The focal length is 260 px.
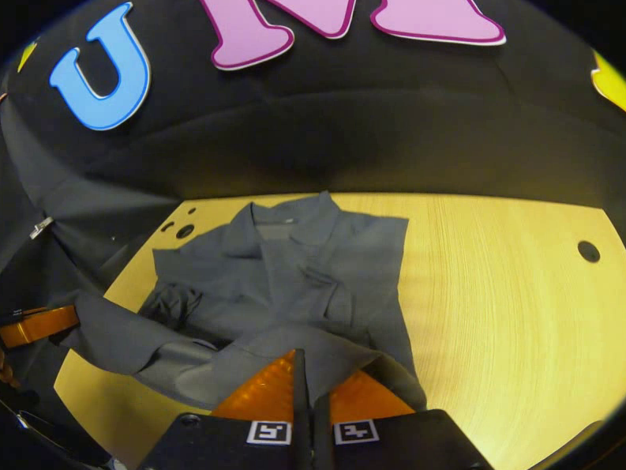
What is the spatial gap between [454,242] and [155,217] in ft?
2.78

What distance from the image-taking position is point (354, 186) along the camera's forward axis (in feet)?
1.60

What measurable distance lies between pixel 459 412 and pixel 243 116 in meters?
0.54

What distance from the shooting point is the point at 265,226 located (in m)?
0.49

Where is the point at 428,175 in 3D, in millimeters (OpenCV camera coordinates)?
(204, -120, 406)

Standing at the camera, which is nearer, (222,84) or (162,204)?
(222,84)

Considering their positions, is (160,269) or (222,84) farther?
(160,269)

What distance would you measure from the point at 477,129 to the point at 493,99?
63 mm

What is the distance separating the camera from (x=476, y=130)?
282mm

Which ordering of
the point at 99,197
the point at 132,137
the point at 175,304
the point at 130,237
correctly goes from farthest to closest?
the point at 130,237 → the point at 99,197 → the point at 132,137 → the point at 175,304

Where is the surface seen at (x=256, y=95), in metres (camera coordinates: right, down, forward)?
(-0.080, -0.230, 0.311)

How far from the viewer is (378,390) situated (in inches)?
3.53

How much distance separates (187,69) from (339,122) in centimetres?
25.1

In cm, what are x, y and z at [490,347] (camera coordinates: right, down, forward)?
(21.3, 14.8, 21.8)

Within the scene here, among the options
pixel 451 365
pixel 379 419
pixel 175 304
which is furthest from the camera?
pixel 175 304

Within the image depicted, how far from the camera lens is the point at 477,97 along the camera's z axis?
230 mm

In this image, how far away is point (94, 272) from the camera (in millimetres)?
686

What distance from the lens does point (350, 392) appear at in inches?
3.52

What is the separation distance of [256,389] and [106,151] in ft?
2.33

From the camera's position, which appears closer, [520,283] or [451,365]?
[451,365]

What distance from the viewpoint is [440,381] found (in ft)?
0.69

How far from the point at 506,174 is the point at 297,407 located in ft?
1.55

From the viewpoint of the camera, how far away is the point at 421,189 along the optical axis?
44.5 centimetres
